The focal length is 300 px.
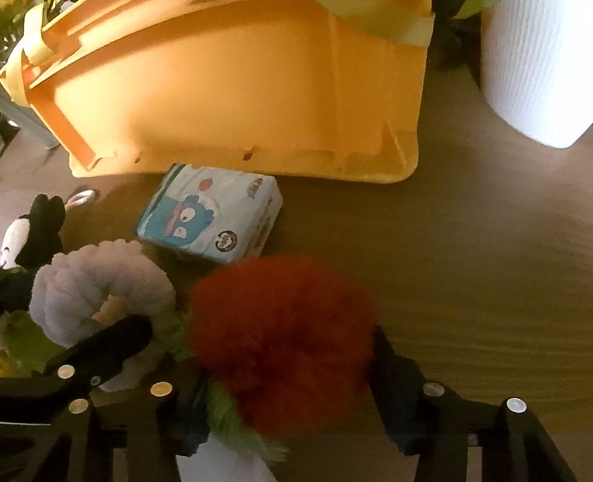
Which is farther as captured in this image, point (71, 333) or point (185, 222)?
point (185, 222)

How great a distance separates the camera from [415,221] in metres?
0.15

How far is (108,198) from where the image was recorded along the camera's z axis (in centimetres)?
20.3

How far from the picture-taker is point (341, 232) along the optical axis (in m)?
0.16

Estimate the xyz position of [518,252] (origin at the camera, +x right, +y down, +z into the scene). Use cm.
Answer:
(12.5, 0.5, 13.4)

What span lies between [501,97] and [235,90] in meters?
0.20

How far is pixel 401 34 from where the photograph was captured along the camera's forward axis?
0.294 ft

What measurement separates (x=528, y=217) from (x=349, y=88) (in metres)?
0.13

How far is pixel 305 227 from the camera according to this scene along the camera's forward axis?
0.527 ft

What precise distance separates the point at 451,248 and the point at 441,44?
264 mm

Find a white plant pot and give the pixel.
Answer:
[553,51]

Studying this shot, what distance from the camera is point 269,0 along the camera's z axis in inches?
3.32

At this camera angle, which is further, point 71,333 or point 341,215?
point 341,215

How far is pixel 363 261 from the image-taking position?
0.481ft

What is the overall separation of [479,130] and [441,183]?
0.07m

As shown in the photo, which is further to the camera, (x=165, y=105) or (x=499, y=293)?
(x=165, y=105)

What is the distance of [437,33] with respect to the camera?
24.9 centimetres

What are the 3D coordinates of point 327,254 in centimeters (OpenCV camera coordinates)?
(1.6, 0.7, 15.1)
